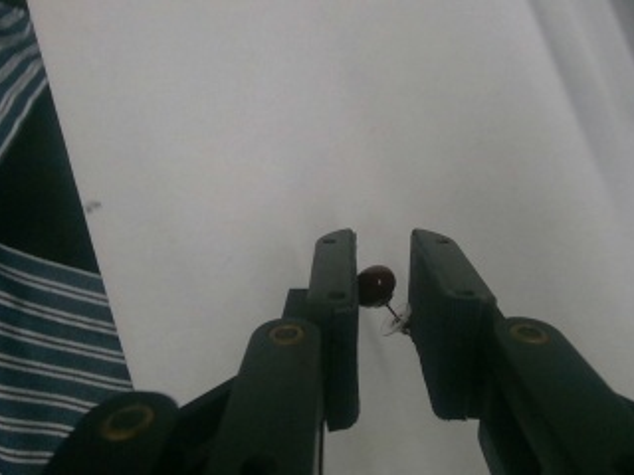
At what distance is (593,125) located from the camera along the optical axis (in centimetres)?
13.9

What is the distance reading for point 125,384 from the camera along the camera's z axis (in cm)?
17.8

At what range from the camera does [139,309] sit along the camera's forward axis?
138 millimetres

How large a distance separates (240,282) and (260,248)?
12mm

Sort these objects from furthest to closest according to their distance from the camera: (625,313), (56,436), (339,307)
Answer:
1. (56,436)
2. (625,313)
3. (339,307)

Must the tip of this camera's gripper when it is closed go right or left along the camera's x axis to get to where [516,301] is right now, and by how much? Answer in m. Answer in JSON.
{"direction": "right", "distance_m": 0.050}

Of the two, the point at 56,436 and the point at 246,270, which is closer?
the point at 246,270

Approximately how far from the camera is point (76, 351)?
177 millimetres

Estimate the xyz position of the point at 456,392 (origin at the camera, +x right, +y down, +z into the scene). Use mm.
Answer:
(25, 28, 77)

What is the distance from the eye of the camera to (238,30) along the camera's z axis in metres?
0.15

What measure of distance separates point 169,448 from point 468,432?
4.19 inches

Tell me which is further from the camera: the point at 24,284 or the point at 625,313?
the point at 24,284

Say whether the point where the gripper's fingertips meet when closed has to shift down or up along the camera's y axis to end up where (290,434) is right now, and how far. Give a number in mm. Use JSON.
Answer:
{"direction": "down", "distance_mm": 17}

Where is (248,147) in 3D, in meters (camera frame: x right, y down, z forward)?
(-0.022, -0.030, 0.142)

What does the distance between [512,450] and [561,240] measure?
95mm

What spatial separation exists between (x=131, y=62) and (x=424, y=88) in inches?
3.88

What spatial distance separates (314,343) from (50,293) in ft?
0.52

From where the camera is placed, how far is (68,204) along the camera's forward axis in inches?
7.40

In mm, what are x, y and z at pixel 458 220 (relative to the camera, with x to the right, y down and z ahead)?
(46, -5, 138)

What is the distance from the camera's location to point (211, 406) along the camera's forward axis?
6.4 cm

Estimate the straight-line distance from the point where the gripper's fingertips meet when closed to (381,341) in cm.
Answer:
3.5

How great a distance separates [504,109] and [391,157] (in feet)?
0.14

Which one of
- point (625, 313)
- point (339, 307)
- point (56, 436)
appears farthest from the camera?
point (56, 436)

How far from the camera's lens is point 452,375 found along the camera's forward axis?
3.00 inches

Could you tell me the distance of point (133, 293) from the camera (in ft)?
0.46

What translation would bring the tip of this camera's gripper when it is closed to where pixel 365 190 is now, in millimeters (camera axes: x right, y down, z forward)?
(2, -22, 28)

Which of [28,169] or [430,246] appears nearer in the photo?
[430,246]
